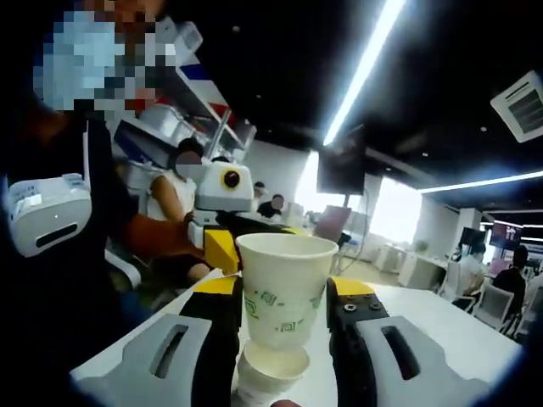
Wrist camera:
> What's the distance to the point at (325, 91) from the camera position?
2.4 m
> Report the depth value at the point at (326, 75).
2.0 m
> Let me know the depth of the point at (293, 143).
5.1 m
